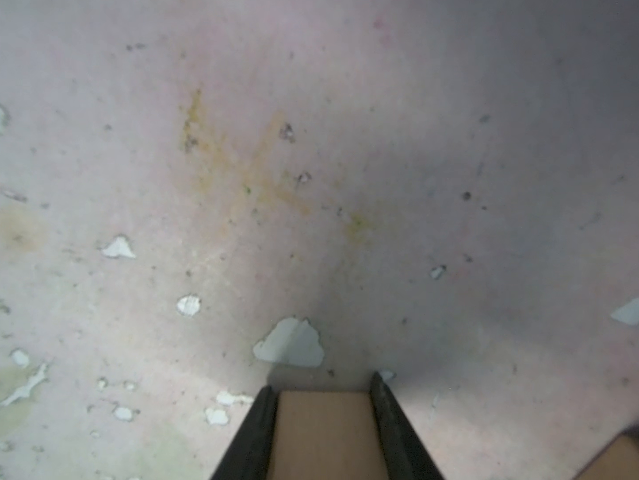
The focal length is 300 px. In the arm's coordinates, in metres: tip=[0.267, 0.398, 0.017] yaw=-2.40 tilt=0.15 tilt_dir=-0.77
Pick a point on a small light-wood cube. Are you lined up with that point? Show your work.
Small light-wood cube: pixel (325, 439)
Going straight down, the gripper lands at: (317, 395)
Offset right in the picture ≈ 0.003 m
Offset up in the picture ≈ 0.004 m
Picture right, in the arm's axes = (cos(yaw), sin(yaw)) = (cos(-2.40), sin(-2.40)) = (-0.737, -0.675)
Picture up, in the arm's axes = (-sin(yaw), cos(yaw)) = (0.675, -0.737)
Move = offset right × picture right + offset up × picture up = 0.003 × (-0.737, -0.675) + 0.004 × (0.675, -0.737) = (0.000, -0.005) m
Target = tip + move = (0.267, 0.398) + (0.000, -0.005) = (0.267, 0.393) m
Length of the move = √(0.000² + (-0.005)²) = 0.005 m
Lined up (within 0.02 m)? 0.005 < 0.02, so yes
